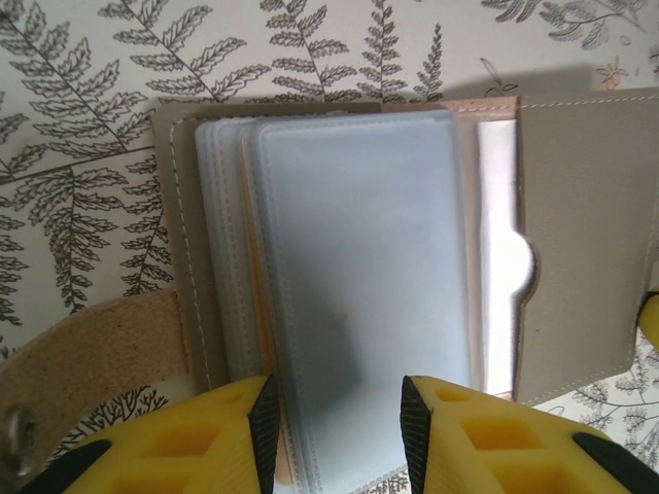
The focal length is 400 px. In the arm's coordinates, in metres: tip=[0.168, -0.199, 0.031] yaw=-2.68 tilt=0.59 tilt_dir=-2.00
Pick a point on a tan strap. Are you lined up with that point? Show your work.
Tan strap: at (119, 345)
Spot straight below the gripper: (331, 386)
Gap right in the image: about -0.045 m
Gap up in the image: about 0.013 m
Image right, in the arm's axes = (cos(yaw), sin(yaw)) = (cos(-2.68), sin(-2.68)) = (-0.895, -0.445)
Image up, in the arm's axes = (-sin(yaw), cos(yaw)) = (0.445, -0.895)
Move = gap right * image right + gap up * image up = -0.045 * (-0.895, -0.445) + 0.013 * (0.445, -0.895) = (0.046, 0.008) m
New position = tip + move = (0.168, -0.199) + (0.046, 0.008) = (0.214, -0.191) m
Length of the move = sqrt(0.046^2 + 0.008^2) = 0.047 m
Lined up (within 0.02 m)? 0.047 >= 0.02, so no
